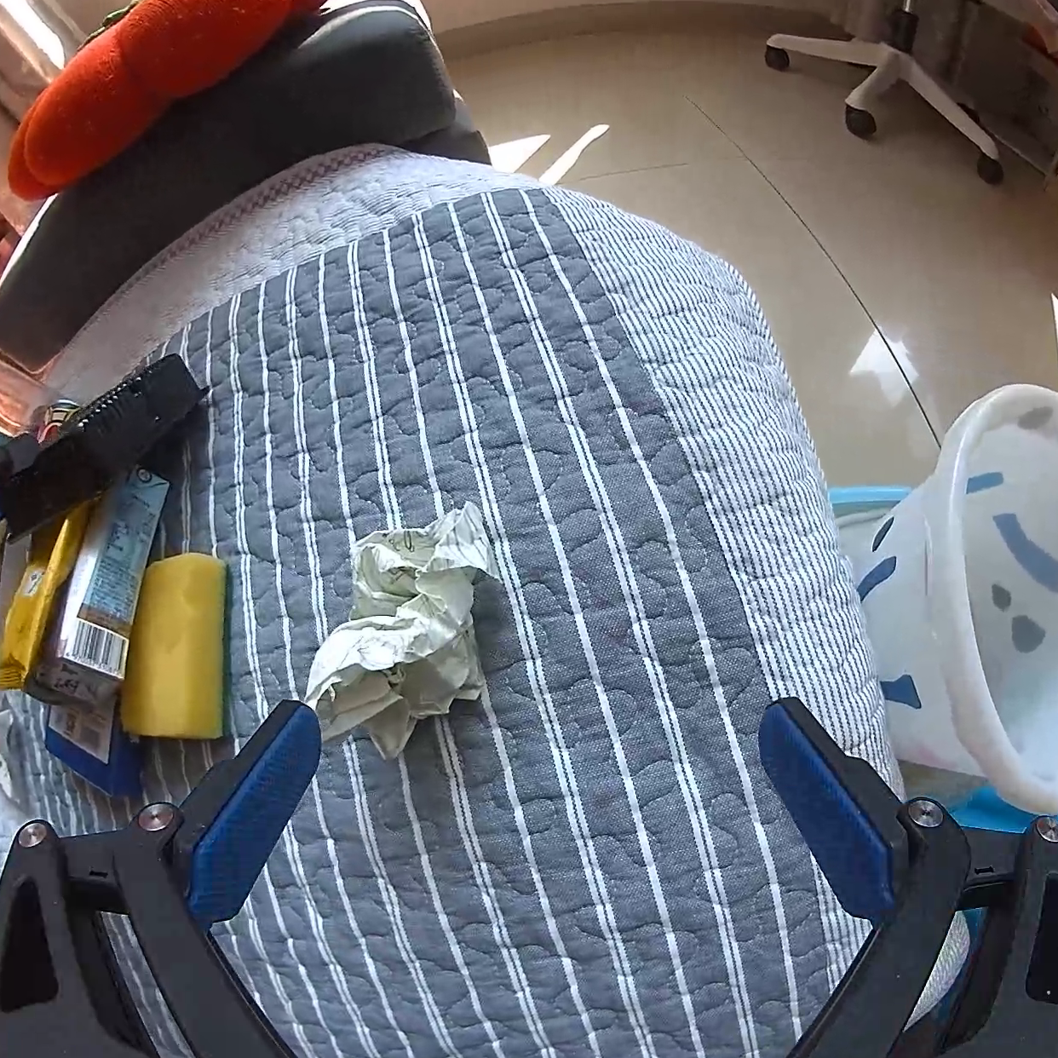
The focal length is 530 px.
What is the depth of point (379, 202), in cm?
27.1
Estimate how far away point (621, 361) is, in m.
0.218
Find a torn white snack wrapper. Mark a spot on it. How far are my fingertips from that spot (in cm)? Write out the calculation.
Where the fingertips would meet: pixel (546, 697), depth ≈ 12.9 cm
Torn white snack wrapper: pixel (404, 652), depth ≈ 14.6 cm
Ahead = object depth − fingertip depth = 14.6 − 12.9 = 1.7 cm
Right of the fingertips ≈ -4.1 cm
Down from the fingertips ≈ -0.8 cm
Total distance = √(ahead² + right² + down²) = √(1.7² + (-4.1)² + (-0.8)²) = 4.5 cm
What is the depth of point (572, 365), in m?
0.225
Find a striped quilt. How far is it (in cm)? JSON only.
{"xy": [579, 868], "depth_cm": 17.1}
